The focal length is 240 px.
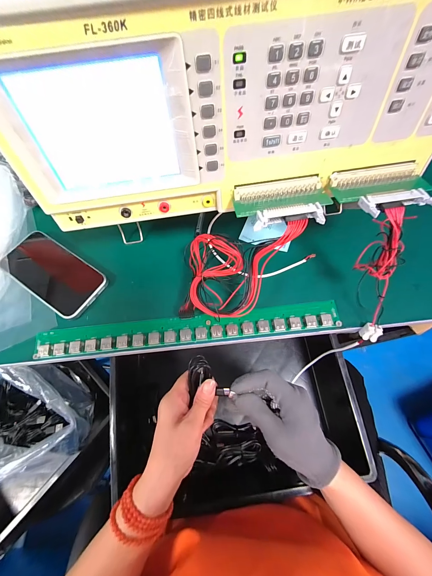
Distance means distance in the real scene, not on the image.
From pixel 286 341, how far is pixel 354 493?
25.6cm

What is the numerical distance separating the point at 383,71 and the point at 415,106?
5.1 cm

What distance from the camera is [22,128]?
200 mm

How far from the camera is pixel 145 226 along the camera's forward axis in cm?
38.5

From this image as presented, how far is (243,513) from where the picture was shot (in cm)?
30.4

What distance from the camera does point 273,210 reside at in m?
0.242

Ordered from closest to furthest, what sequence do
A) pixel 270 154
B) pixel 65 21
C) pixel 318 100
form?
pixel 65 21 < pixel 318 100 < pixel 270 154

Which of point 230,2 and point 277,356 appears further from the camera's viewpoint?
point 277,356

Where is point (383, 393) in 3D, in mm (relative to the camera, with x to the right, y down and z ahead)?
(709, 445, 1019)

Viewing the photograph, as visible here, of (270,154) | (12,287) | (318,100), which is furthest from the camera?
(12,287)

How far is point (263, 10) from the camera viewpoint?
0.161m

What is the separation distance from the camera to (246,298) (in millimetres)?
285

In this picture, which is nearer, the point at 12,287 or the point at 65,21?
the point at 65,21

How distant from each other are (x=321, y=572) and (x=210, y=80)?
43.1 centimetres

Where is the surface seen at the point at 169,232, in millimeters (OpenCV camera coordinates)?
(-76, -90, 391)

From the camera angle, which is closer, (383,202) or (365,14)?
(365,14)

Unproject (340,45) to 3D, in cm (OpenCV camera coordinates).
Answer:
(9.3, -18.2, 18.0)

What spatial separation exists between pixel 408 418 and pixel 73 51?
137.3cm

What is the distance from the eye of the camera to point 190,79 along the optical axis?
184 mm

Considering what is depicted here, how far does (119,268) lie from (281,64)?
30.3cm

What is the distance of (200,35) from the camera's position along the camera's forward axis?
6.58 inches

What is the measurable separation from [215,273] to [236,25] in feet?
0.686

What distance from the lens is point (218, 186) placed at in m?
0.254
